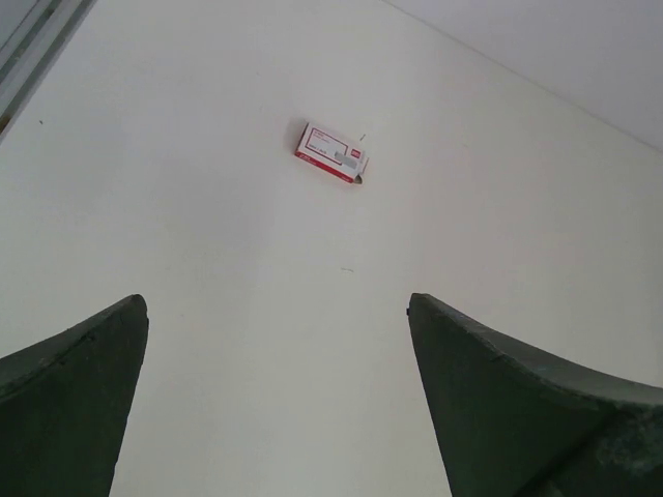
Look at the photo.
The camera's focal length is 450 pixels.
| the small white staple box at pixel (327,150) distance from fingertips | 33.6 centimetres |
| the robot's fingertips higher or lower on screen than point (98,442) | higher |
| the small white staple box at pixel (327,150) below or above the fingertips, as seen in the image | above |
